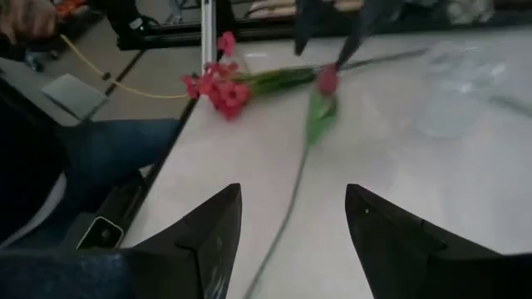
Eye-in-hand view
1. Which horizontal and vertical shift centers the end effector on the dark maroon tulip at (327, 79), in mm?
75 mm to the right and 15 mm up.
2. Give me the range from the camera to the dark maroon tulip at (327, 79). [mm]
Around 397 mm.
